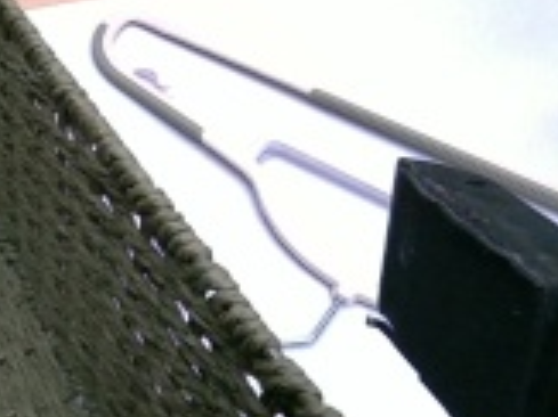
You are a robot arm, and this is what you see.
### What's the distance from my viewpoint to the spot at pixel 183,357? (in inches)
7.1 in.

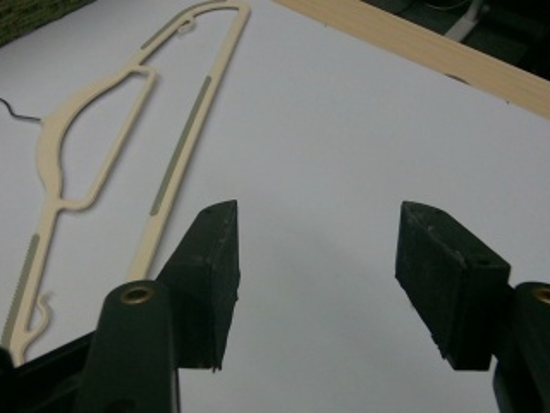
### What's the distance from my viewpoint to the spot at pixel 181,174? (in inches)
11.4 in.

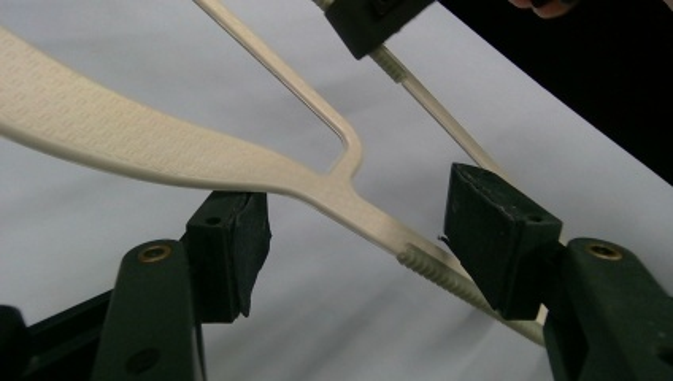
### What's the distance from my viewpoint to the spot at pixel 388,243? (in inches)
4.2 in.

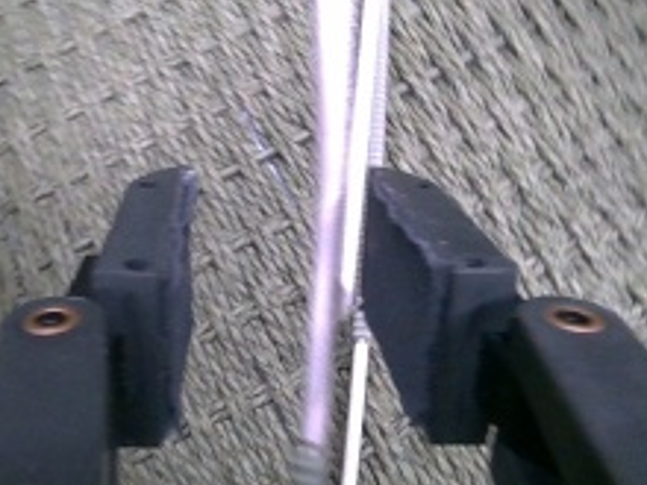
### What's the distance from my viewpoint to the spot at pixel 389,313? (in inches)
3.8 in.

